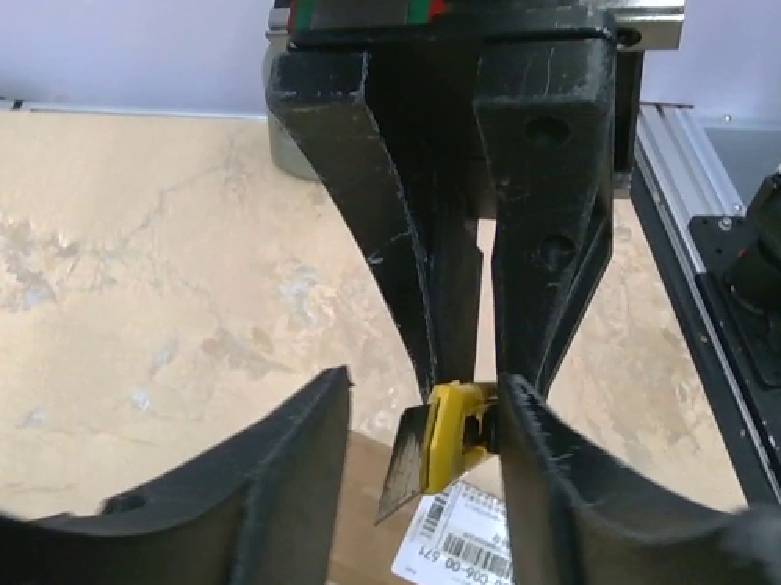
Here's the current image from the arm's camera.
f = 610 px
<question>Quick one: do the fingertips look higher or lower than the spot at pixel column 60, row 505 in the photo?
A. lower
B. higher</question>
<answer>B</answer>
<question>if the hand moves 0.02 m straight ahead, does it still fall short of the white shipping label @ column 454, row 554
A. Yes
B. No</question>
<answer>A</answer>
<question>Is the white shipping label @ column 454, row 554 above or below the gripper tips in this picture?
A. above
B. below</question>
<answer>B</answer>
